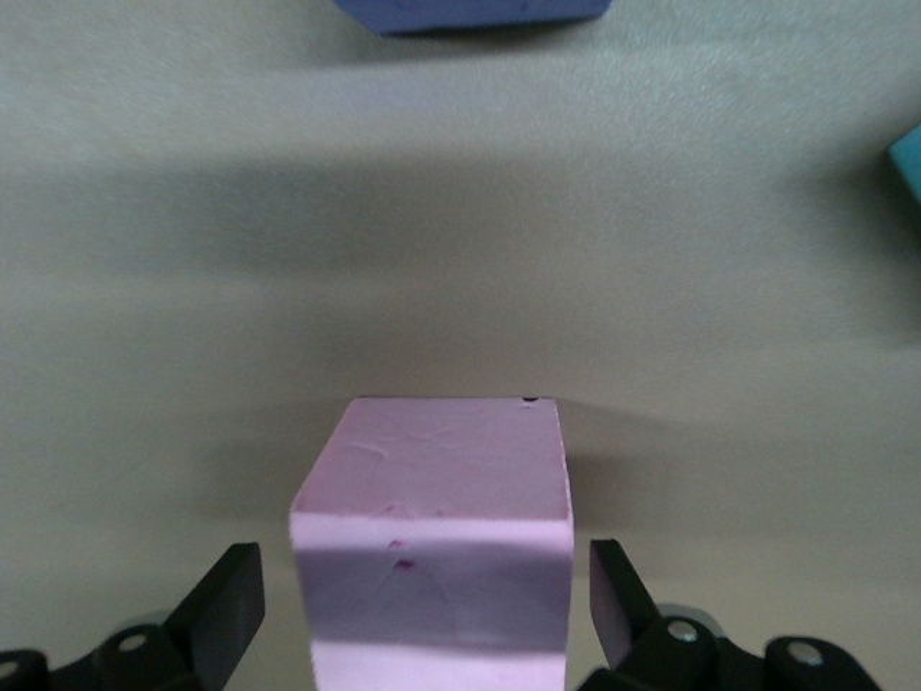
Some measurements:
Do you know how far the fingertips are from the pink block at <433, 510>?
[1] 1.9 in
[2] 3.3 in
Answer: 1
